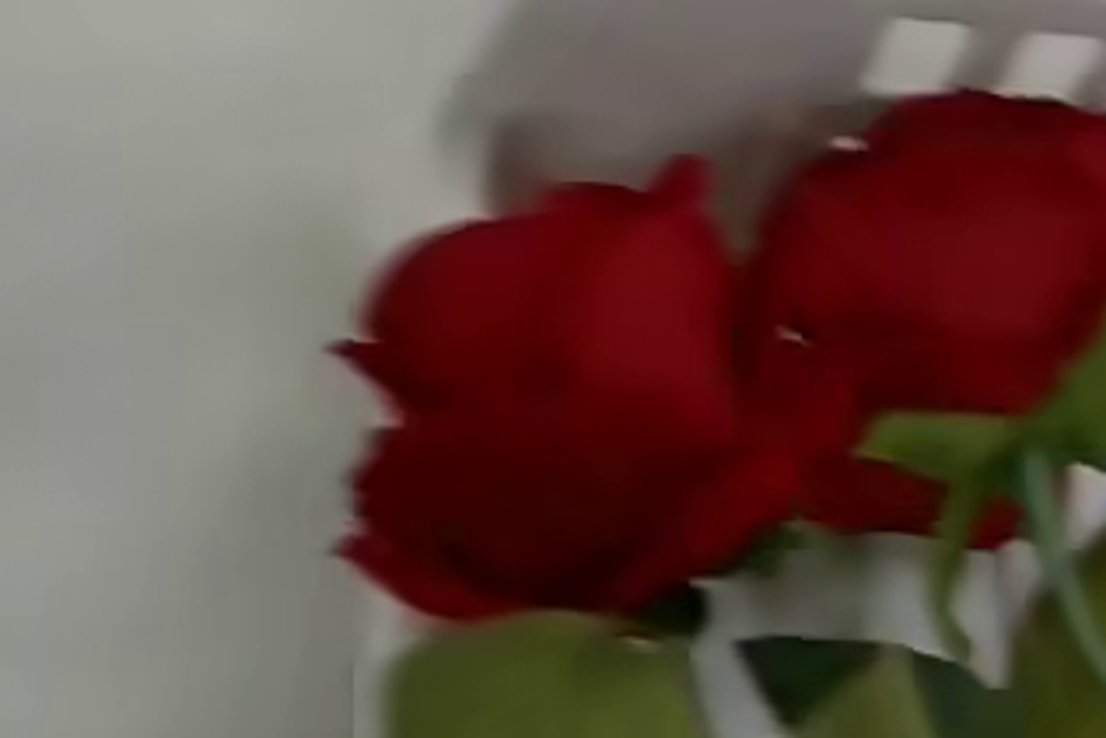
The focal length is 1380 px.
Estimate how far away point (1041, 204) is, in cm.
22.2
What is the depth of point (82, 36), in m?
0.29
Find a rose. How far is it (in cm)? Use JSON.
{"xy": [586, 393], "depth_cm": 19.0}
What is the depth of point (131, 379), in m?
0.27
